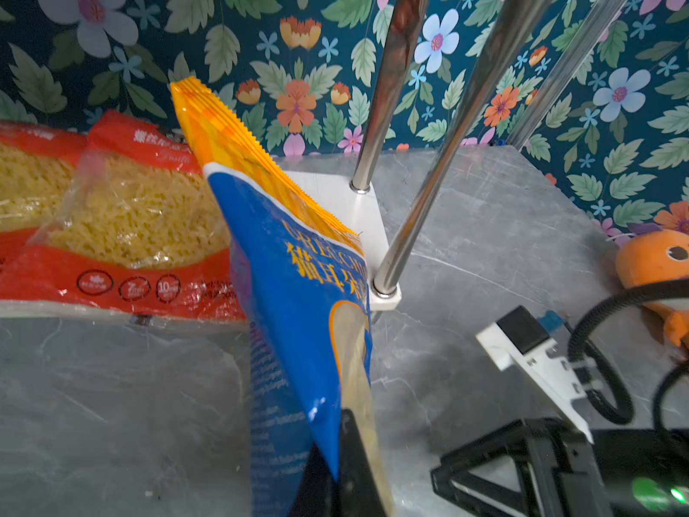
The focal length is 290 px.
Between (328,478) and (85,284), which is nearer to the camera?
(328,478)

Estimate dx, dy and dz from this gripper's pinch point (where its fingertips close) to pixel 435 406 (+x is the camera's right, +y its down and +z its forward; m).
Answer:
(0.104, 0.102, 0.228)

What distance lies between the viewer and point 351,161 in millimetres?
566

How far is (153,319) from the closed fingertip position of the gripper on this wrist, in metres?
0.205

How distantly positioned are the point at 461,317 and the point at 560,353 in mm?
118

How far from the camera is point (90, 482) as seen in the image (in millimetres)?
228

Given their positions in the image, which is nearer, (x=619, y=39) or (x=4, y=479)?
(x=4, y=479)

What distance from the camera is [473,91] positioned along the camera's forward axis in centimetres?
15.8

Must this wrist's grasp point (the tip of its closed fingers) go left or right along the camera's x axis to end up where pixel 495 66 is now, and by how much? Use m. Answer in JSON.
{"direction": "right", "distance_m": 0.078}

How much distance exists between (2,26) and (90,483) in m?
0.450

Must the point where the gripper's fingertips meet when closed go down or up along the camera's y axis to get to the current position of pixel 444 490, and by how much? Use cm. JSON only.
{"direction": "down", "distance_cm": 11.3}

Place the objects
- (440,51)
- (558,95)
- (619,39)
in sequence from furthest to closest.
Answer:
(558,95) → (619,39) → (440,51)

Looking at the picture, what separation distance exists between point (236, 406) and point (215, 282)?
0.122 metres

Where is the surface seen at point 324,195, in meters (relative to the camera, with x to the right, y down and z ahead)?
(-0.028, -0.079, 0.388)

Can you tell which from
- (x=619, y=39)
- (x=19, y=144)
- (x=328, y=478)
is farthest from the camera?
(x=619, y=39)

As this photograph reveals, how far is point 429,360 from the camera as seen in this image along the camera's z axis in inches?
13.82

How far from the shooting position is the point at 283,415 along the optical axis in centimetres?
7.8

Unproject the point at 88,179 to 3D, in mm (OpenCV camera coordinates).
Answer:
(-213, -62, 237)

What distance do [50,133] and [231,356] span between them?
27.6 cm

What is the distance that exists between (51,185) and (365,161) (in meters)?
0.320

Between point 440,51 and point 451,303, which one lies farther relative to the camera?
point 440,51

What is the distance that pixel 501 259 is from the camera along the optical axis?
48.5 centimetres

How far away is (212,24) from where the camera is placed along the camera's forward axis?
0.382m

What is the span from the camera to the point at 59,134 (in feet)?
0.943

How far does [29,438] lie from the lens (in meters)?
0.236

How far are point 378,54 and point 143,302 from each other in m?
0.495

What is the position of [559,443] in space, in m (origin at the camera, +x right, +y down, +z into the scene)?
(0.136, 0.109, 0.183)
